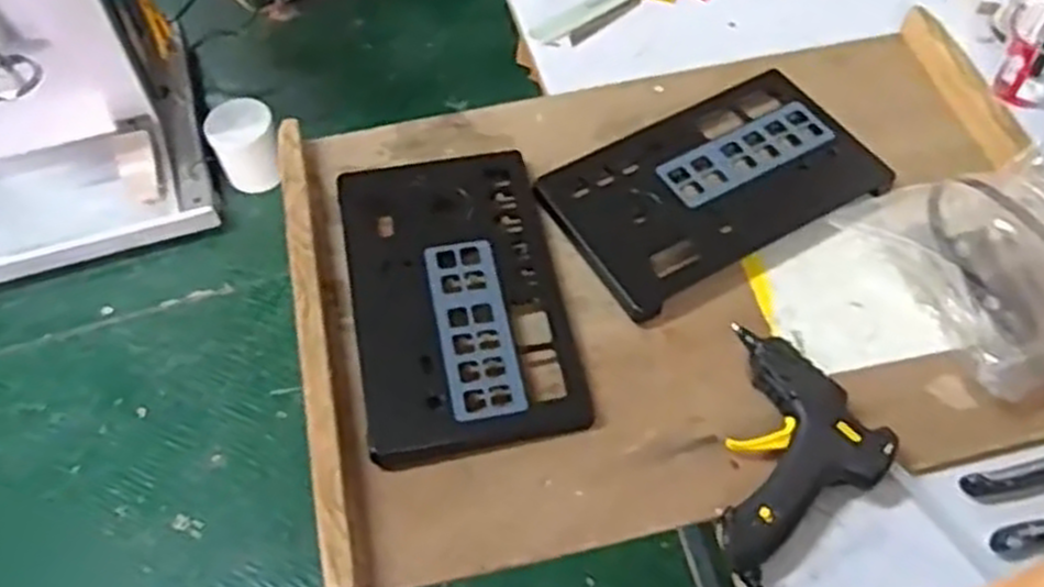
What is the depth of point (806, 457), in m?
0.56
